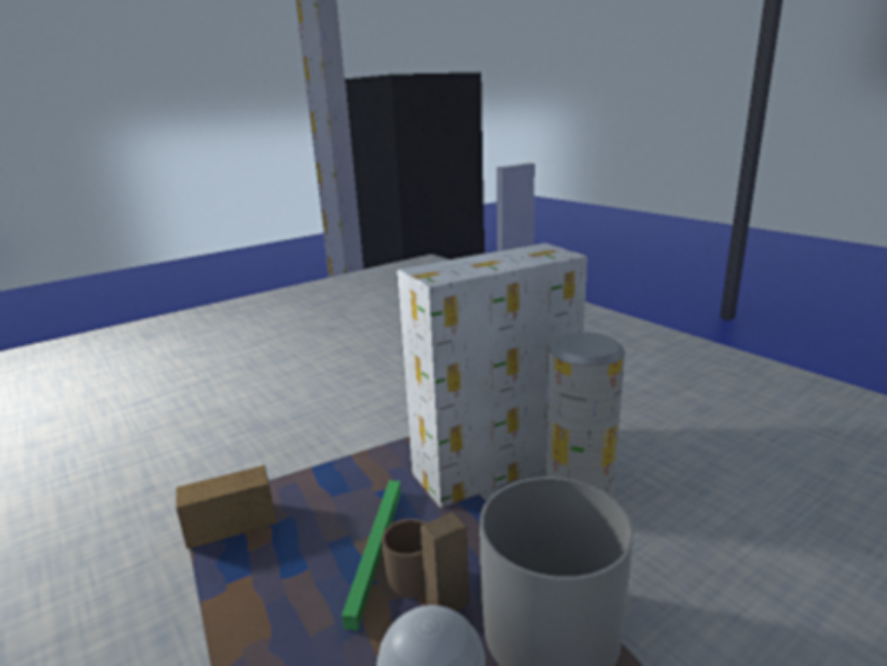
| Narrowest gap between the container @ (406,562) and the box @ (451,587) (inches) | 0.2 |
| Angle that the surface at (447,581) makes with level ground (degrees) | 90 |
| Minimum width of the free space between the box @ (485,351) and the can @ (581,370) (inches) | 0.7 |
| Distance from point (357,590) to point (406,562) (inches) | 1.5 |
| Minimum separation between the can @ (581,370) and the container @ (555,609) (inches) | 2.6 |
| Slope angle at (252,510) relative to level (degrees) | 90 |
